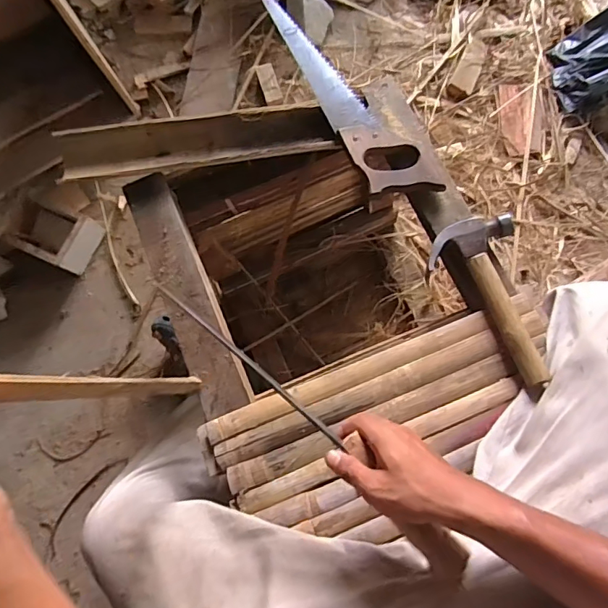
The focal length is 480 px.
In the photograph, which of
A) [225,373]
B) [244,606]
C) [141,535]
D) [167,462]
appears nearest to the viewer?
[244,606]

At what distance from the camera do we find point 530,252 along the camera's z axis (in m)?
1.055

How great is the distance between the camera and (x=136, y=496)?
57.3 centimetres

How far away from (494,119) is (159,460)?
1.068 meters

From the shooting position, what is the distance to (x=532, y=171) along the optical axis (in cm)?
111.7

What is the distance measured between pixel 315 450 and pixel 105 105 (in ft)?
3.460

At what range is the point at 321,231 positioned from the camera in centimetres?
98.6

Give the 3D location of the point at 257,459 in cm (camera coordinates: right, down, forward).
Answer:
(-5.0, 17.8, 56.5)

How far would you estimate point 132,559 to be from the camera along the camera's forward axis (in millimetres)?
510

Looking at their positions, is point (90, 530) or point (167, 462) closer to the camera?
point (90, 530)

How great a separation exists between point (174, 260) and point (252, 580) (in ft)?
1.258

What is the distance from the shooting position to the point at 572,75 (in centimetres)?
112.5

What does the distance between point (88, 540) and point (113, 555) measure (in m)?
0.039

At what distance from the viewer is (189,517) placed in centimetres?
55.7

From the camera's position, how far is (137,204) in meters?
0.673

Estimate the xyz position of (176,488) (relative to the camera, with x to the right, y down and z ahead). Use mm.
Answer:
(-153, 228, 621)

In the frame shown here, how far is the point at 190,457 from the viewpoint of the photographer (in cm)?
68.7

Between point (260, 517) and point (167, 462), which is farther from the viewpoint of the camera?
point (167, 462)

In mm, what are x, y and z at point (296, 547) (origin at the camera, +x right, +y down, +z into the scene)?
(-5, 248, 501)

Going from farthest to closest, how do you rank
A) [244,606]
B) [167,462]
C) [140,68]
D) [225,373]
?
[140,68] → [167,462] → [225,373] → [244,606]

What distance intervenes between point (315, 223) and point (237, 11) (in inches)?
25.83

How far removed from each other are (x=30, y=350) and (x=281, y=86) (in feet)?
2.766
